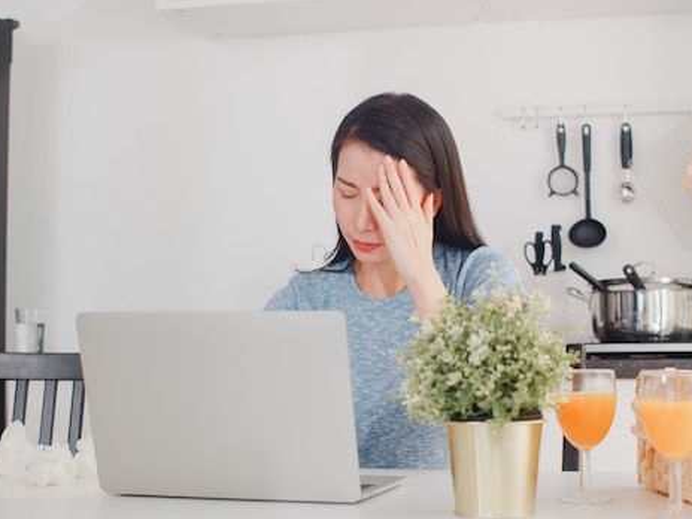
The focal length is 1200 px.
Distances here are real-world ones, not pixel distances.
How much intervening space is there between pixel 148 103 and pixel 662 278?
1543 mm

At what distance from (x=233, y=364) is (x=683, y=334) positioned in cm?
180

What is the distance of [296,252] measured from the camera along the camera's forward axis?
3399 mm

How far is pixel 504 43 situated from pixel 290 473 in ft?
7.10

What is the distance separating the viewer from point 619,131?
319 cm

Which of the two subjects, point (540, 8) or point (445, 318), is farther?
point (540, 8)

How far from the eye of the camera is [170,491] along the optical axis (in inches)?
55.0

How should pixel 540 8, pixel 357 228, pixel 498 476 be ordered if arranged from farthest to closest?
pixel 540 8 → pixel 357 228 → pixel 498 476

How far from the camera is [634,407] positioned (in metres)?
1.33

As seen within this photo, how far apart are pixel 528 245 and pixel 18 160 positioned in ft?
5.09

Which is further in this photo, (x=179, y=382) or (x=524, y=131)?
(x=524, y=131)

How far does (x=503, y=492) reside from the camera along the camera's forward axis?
122 cm

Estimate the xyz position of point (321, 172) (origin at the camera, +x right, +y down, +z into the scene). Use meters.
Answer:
(-0.07, -0.25, 3.40)

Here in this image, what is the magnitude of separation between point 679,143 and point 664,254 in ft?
0.96

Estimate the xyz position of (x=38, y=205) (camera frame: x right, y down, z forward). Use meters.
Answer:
(-0.92, -0.16, 3.61)

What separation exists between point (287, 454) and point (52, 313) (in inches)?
94.7

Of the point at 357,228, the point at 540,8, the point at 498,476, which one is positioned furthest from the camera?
the point at 540,8

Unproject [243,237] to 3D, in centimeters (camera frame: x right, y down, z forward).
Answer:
(-29, -6, 344)

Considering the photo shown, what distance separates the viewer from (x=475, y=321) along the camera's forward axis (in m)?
1.21

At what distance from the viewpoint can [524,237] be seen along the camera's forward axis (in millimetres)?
3230

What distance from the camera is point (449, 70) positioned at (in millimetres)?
3297

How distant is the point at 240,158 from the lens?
344 centimetres

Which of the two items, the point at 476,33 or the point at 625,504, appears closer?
the point at 625,504
